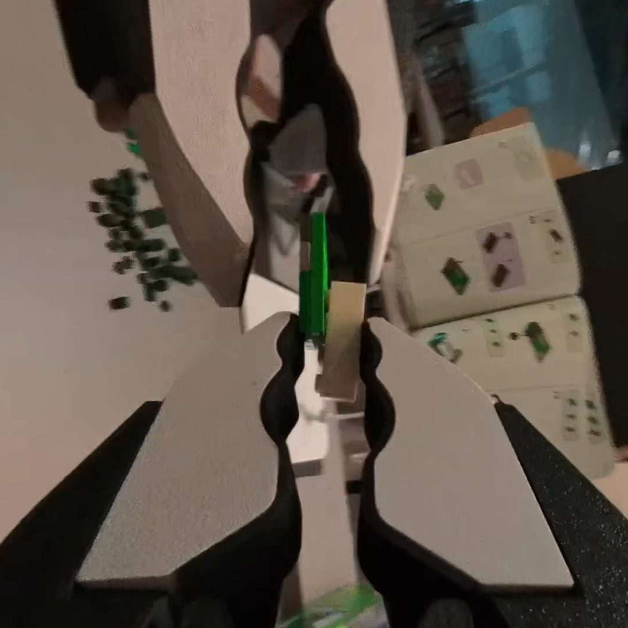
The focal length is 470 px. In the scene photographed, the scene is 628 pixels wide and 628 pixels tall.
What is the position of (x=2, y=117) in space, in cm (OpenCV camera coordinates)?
(-21.0, -12.9, 34.1)

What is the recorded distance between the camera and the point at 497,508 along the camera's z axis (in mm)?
69

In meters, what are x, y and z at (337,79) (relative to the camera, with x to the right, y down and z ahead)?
(0.007, -0.069, 0.149)

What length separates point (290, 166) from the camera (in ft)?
0.622

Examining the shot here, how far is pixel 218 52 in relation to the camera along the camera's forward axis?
12.6cm

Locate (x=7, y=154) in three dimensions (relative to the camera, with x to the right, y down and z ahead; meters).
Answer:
(-0.204, -0.103, 0.335)

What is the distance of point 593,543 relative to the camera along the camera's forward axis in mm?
63

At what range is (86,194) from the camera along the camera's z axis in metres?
0.387

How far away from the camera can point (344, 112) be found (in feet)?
0.503

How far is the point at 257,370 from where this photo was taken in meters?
0.102

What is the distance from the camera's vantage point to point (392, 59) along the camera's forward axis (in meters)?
0.160

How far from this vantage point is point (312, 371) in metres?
0.640
